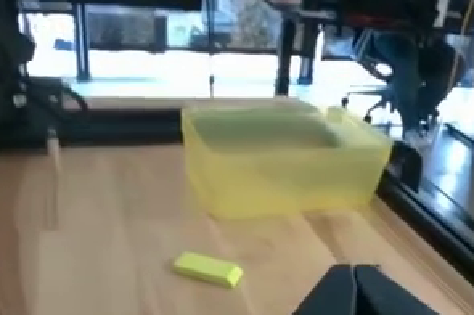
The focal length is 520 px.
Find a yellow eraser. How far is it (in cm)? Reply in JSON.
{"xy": [200, 267], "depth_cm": 38.9}
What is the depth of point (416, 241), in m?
0.477
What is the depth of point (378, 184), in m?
0.525
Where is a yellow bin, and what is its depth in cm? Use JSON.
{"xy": [278, 158], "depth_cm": 45.5}
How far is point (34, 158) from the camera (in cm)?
52.5
